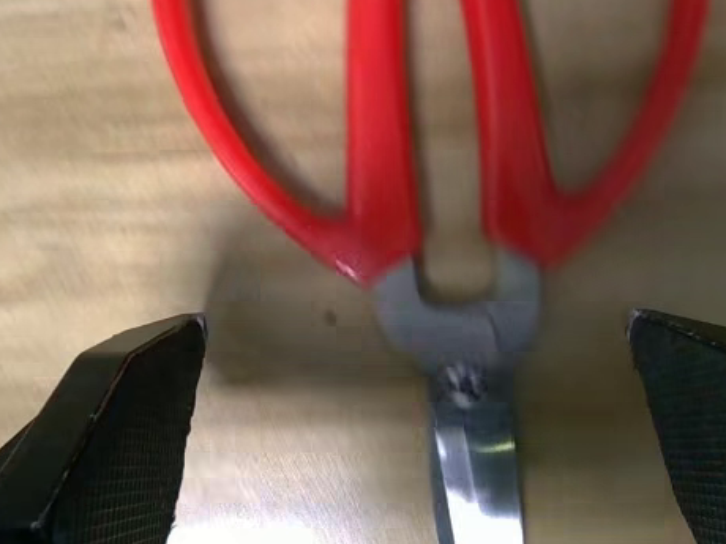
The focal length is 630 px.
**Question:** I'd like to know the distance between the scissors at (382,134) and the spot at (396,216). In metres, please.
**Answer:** Around 0.014 metres.

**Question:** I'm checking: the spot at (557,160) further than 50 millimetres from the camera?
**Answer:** Yes.

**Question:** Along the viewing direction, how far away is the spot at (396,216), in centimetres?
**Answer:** Around 10.4 centimetres.

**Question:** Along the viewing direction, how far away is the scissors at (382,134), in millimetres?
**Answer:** Around 104 millimetres.

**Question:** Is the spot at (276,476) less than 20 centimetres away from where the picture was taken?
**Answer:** Yes.

